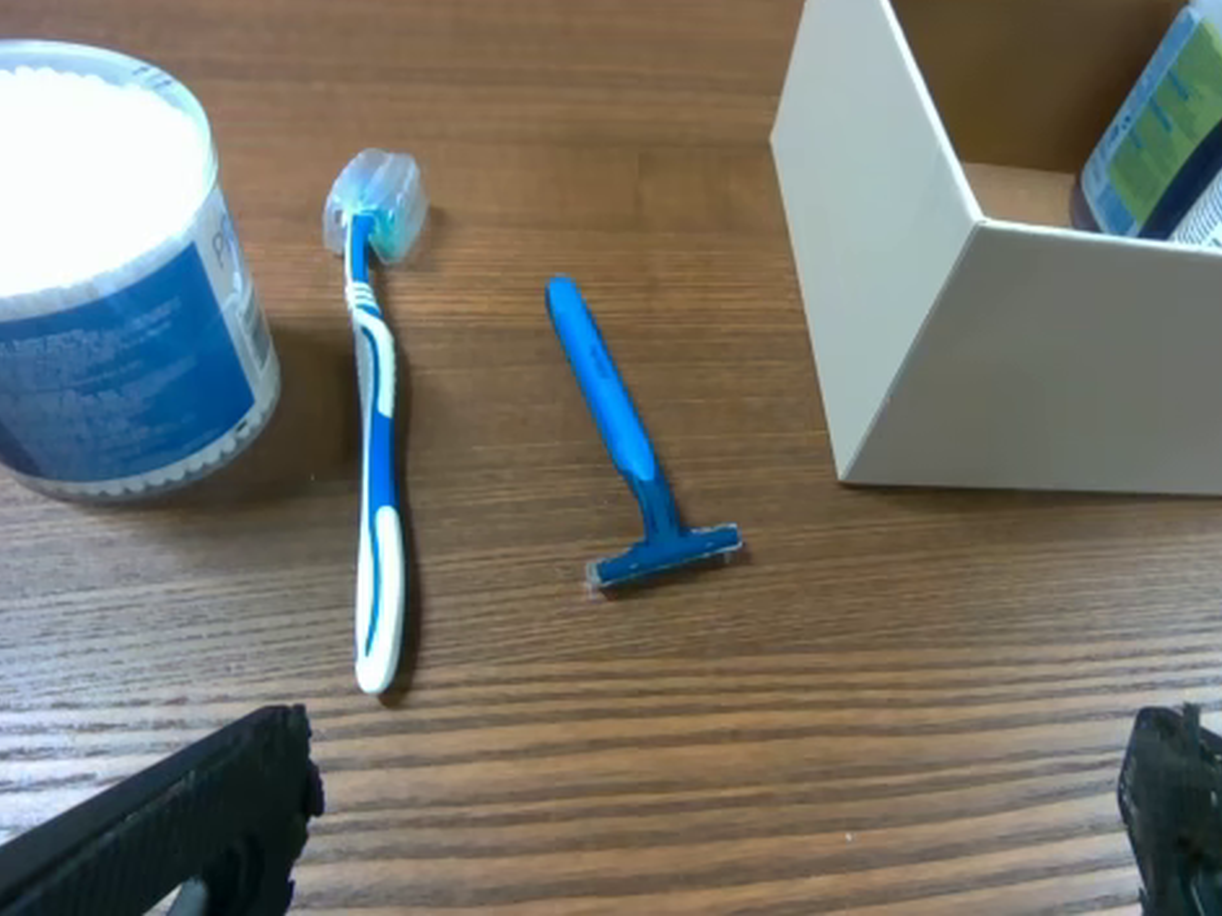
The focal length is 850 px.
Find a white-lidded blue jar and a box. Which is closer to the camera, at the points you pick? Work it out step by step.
White-lidded blue jar: at (79, 323), depth ≈ 17.3 cm
Box: at (1046, 356), depth ≈ 21.8 cm
Comparison: 17.3 < 21.8
Closer to the camera: white-lidded blue jar
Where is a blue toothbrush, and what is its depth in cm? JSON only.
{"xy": [377, 198], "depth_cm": 27.6}
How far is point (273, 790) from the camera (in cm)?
8.7
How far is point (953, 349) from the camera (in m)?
0.213
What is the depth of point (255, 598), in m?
0.211
